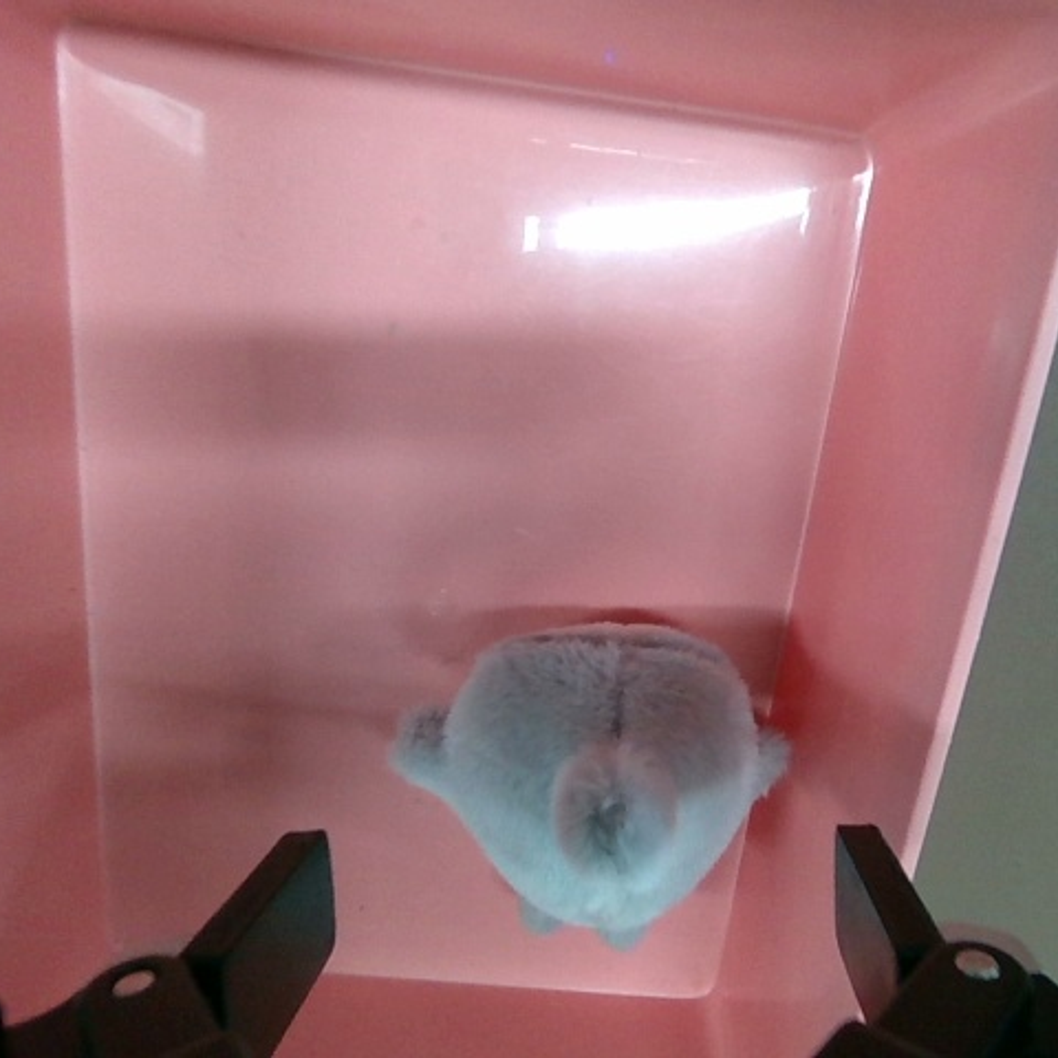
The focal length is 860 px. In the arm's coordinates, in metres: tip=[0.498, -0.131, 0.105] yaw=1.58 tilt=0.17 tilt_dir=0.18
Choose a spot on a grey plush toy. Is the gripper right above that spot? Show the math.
Grey plush toy: at (602, 759)
Spot straight below the gripper: (586, 761)
Error right in the picture ≈ 0.004 m
Error up in the picture ≈ 0.001 m
Picture right, in the arm's axes = (cos(yaw), sin(yaw)) = (cos(1.58), sin(1.58)) = (-0.009, 1.000)
Picture up, in the arm's axes = (-sin(yaw), cos(yaw)) = (-1.000, -0.009)
Move = error right × picture right + error up × picture up = 0.004 × (-0.009, 1.000) + 0.001 × (-1.000, -0.009) = (-0.001, 0.004) m
New position = tip + move = (0.498, -0.131) + (-0.001, 0.004) = (0.497, -0.127) m
Length of the move = √((-0.001)² + 0.004²) = 0.004 m
Lined up (within 0.02 m)? 0.004 < 0.02, so yes
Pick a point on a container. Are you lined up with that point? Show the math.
Container: at (378, 340)
Spot straight below the gripper: (586, 761)
Error right in the picture ≈ -0.058 m
Error up in the picture ≈ 0.090 m
Picture right, in the arm's axes = (cos(yaw), sin(yaw)) = (cos(1.58), sin(1.58)) = (-0.009, 1.000)
Picture up, in the arm's axes = (-sin(yaw), cos(yaw)) = (-1.000, -0.009)
Move = error right × picture right + error up × picture up = -0.058 × (-0.009, 1.000) + 0.090 × (-1.000, -0.009) = (-0.089, -0.059) m
New position = tip + move = (0.498, -0.131) + (-0.089, -0.059) = (0.409, -0.190) m
Length of the move = √((-0.089)² + (-0.059)²) = 0.107 m
Lined up (within 0.02 m)? 0.107 ≥ 0.02, so no
